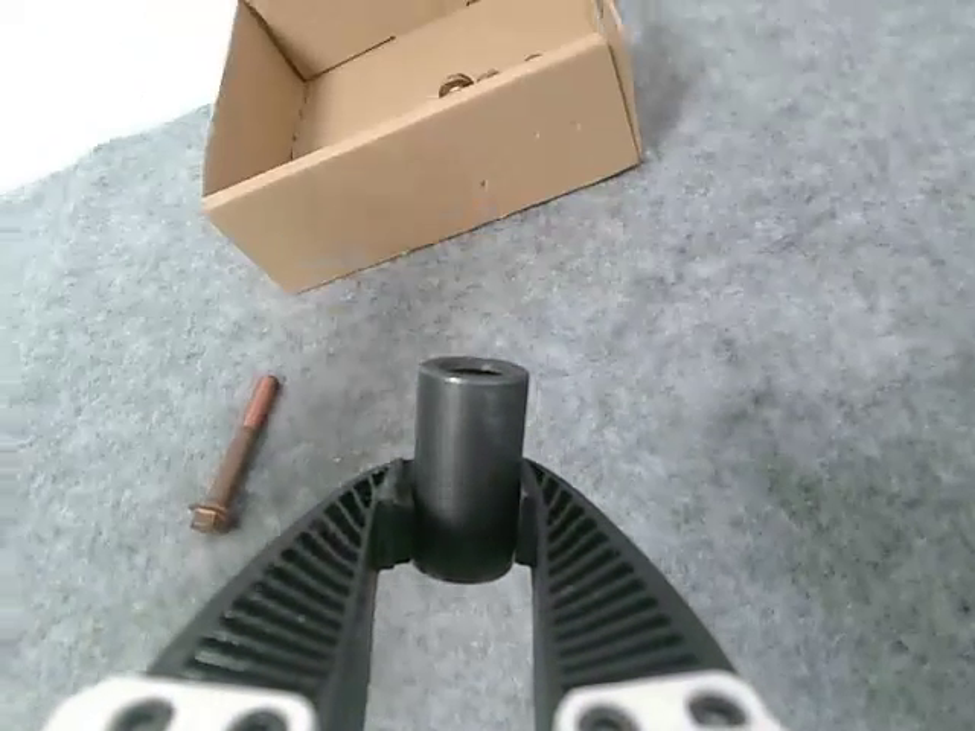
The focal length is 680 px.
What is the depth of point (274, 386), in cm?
31.9
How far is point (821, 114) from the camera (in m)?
0.29
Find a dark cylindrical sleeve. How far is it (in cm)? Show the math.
Pixel: (471, 450)
Endpoints: (412, 466), (520, 474)
Size in pixels = √((520 − 412)² + (474 − 466)²) = 108 px
Physical size ≈ 1.9 cm
Depth = focal length × physical size ÷ size in pixels = 680 × 1.9 ÷ 108 = 12.0 cm
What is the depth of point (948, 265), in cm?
23.7
